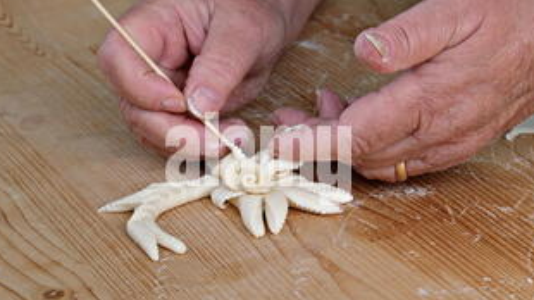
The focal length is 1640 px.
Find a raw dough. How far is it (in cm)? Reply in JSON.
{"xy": [236, 188], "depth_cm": 91.6}
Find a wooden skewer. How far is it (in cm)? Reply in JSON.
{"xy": [138, 47], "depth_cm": 92.2}
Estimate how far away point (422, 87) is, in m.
0.894
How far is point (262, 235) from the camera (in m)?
0.888
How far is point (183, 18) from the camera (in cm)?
96.5
